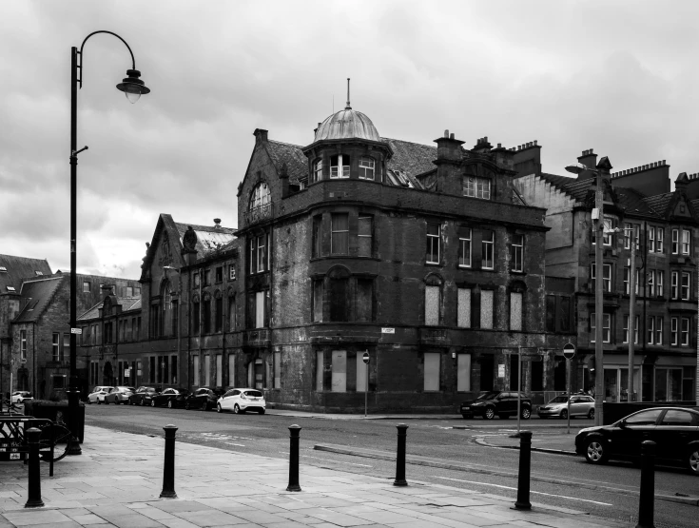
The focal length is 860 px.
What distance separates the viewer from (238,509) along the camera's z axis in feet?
37.4

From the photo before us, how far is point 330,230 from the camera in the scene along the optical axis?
47.8 metres

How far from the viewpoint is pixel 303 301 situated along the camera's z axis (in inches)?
1972

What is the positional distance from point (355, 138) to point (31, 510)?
38.4 metres

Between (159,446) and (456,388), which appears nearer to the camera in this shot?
(159,446)

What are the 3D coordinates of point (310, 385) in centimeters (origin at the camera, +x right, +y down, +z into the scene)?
(-220, 686, 4859)

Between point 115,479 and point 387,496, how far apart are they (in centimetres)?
487

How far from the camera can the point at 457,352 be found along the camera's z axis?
5125 centimetres

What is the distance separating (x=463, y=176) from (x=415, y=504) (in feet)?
137

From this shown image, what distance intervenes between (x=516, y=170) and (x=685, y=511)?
47.5m

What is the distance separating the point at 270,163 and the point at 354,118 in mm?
8635

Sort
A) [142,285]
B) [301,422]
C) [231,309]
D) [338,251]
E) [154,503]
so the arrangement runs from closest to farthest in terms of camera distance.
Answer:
1. [154,503]
2. [301,422]
3. [338,251]
4. [231,309]
5. [142,285]

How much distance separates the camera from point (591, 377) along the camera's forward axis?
57344 mm

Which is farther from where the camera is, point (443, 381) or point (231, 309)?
point (231, 309)

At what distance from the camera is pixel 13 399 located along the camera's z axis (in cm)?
6150

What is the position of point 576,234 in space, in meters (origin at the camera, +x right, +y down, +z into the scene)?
(15.12, -1.96, 57.34)

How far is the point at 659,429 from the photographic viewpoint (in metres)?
19.2

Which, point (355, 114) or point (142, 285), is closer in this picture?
point (355, 114)

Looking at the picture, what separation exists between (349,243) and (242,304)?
44.5 feet

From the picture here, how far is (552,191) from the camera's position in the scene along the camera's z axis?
5956 cm

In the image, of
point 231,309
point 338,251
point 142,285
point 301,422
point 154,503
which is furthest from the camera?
point 142,285

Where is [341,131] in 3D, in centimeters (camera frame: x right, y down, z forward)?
(-43, -742, 4838)

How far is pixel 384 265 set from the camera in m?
48.8
